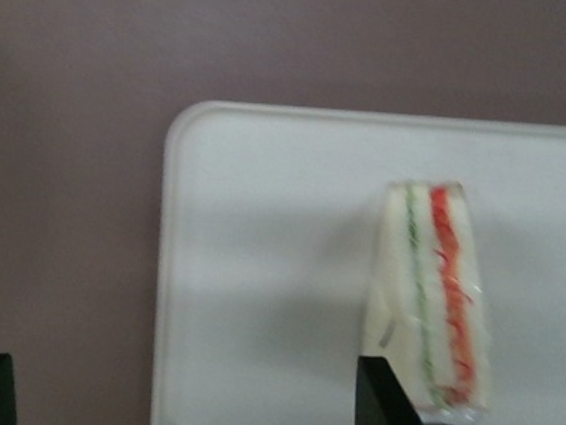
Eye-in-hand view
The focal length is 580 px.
Prompt: What's the range from the camera to the sandwich at (431, 312)? A rough figure will do. Spell it out.
Response: thirty-seven centimetres

Prompt: Estimate the true distance between the tray at (259, 261) and the spot at pixel (286, 319). A rough figure will do. Spell it out.
Response: five centimetres

Prompt: Range to the spot at pixel (551, 211)? A rough figure will do. Spell it out.
Response: forty centimetres

Prompt: What's the z-distance of the tray at (259, 261) from the camera? A rough figure will do. Spell it out.
Response: forty-one centimetres

Prompt: depth of the spot at pixel (207, 106)
A rough figure will do. Spell it out.
Response: thirty-nine centimetres

Prompt: What distance is the spot at pixel (286, 304) from the camera at? A rough figure will do. Spell it out.
Response: forty-two centimetres

Prompt: what depth is the spot at pixel (286, 319) at
A rough figure will do. Spell it out.
Response: forty-two centimetres

Prompt: How far into the scene is the spot at pixel (476, 243), counting from the camera? A rough figure will do. Spell it out.
Response: forty-one centimetres

